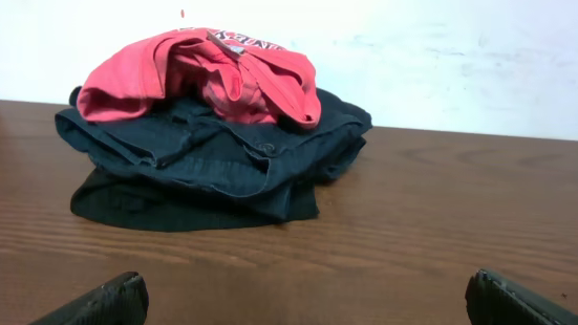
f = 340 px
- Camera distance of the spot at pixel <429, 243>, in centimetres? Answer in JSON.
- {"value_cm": 35.6}
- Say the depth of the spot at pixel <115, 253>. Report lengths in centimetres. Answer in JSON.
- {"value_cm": 32.8}
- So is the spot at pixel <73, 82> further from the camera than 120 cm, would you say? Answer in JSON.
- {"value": false}
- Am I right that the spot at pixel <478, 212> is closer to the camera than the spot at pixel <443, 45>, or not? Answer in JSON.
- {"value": true}
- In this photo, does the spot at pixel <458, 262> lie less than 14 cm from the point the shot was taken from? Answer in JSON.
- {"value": false}
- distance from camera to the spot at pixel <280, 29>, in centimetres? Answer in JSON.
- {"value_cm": 54.8}
